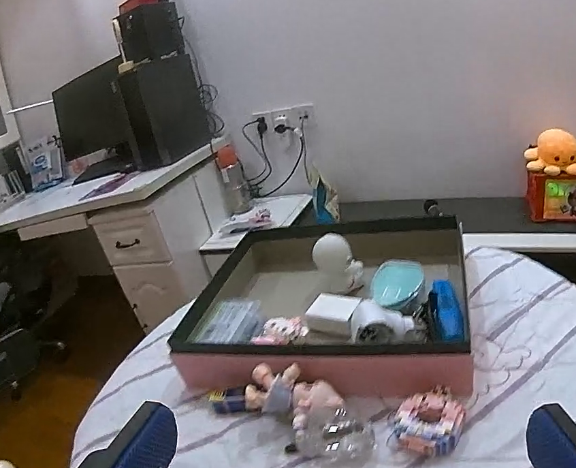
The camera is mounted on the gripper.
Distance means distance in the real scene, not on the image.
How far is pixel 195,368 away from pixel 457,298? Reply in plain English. 27.6 centimeters
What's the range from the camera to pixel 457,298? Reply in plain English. 40.8 centimeters, roughly.
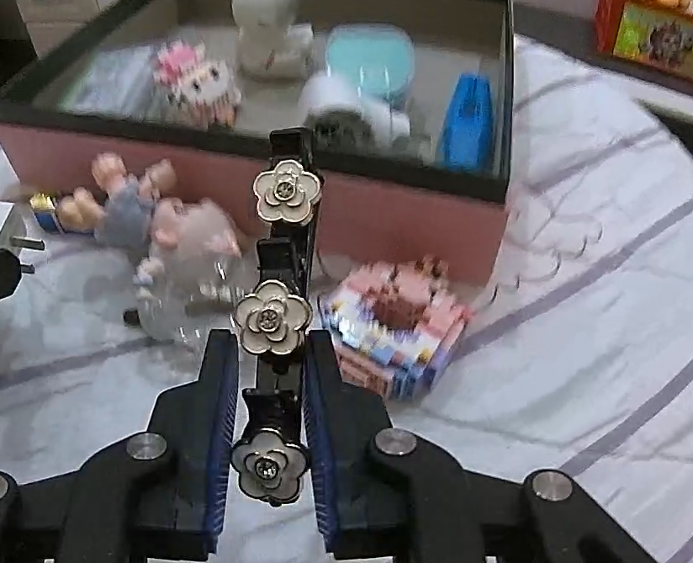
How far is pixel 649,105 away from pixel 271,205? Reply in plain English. 103.5 centimeters
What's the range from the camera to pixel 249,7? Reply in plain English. 28.6 centimeters, roughly.
